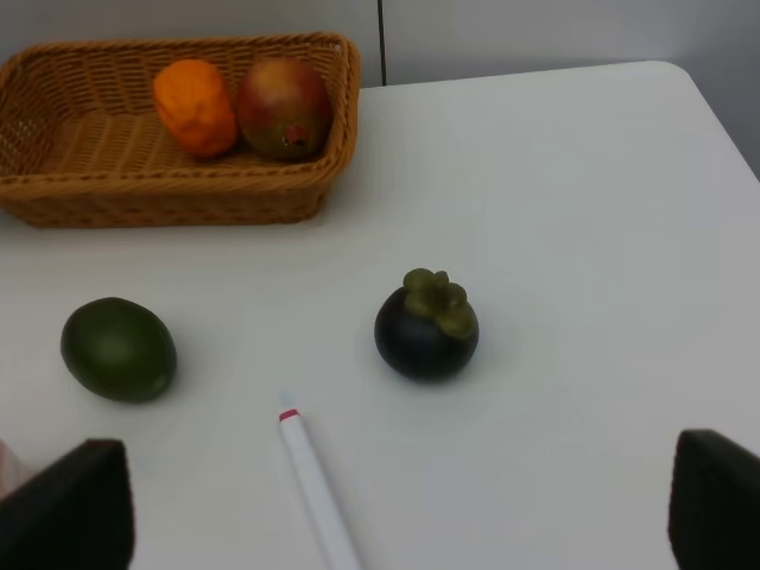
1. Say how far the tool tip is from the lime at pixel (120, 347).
approx. 323 millimeters
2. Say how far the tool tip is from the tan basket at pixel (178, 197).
approx. 420 millimeters
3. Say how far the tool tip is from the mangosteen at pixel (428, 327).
approx. 284 millimeters
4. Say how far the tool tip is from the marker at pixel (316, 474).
approx. 278 millimeters
